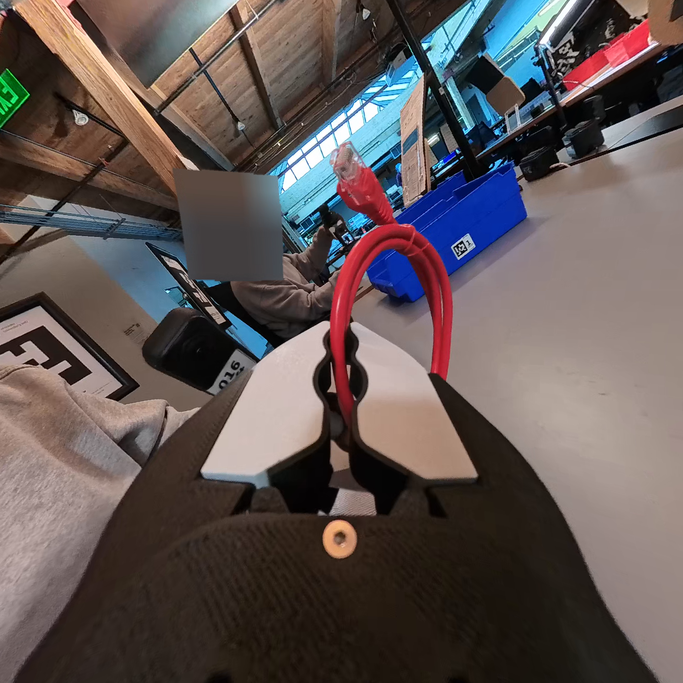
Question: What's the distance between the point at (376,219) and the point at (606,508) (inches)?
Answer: 7.1 in

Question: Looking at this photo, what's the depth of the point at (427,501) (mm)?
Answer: 61 mm

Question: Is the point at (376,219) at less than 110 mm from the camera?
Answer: No

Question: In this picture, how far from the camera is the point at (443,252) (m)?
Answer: 0.527 m

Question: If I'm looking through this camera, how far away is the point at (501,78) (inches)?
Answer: 85.5 in

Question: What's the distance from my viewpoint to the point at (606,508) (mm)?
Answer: 140 mm

